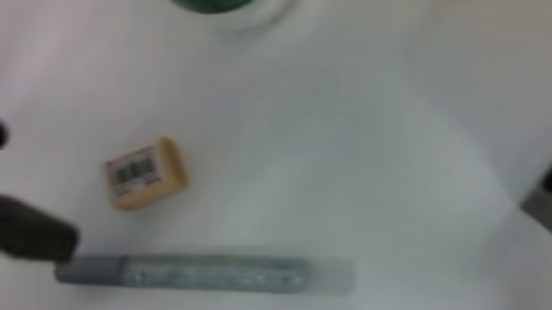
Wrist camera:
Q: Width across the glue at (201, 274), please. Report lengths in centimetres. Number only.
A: 1.5
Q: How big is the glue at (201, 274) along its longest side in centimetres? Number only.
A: 11.3
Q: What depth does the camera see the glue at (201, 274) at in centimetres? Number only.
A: 26.8
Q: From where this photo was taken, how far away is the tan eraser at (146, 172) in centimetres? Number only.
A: 27.5
